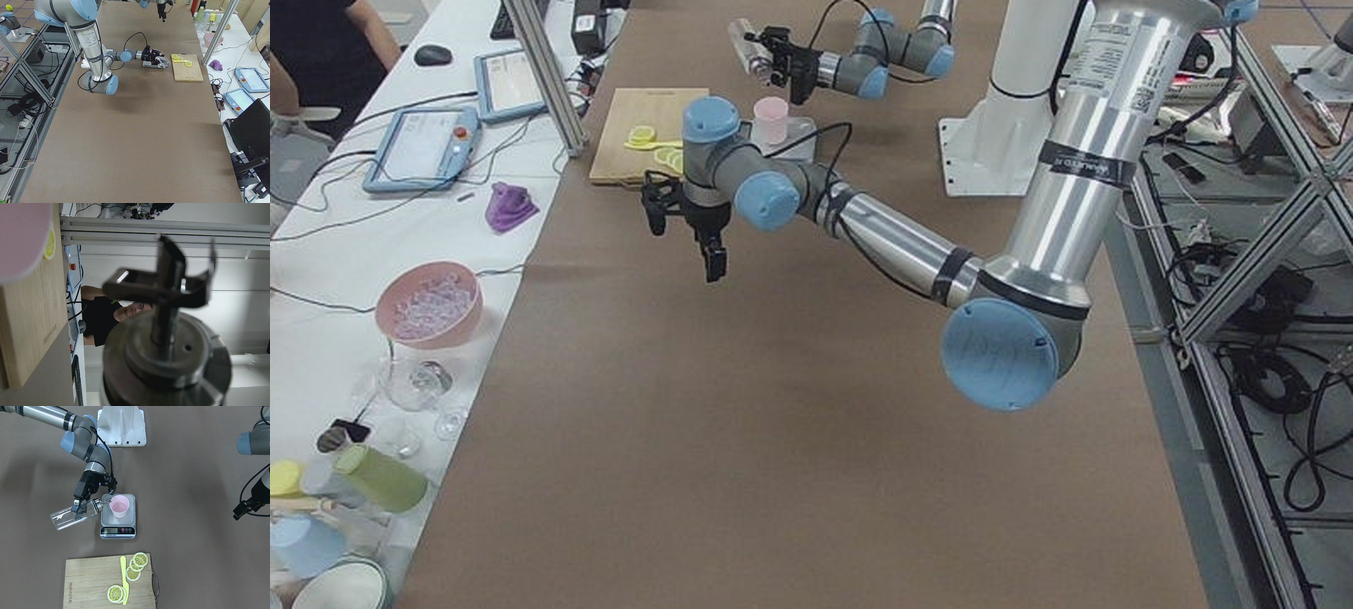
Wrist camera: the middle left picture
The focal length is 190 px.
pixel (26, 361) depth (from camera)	275 mm
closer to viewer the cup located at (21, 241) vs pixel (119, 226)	the cup located at (21, 241)
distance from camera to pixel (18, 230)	60 mm
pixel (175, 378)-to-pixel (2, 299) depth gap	98 mm
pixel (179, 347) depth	145 mm
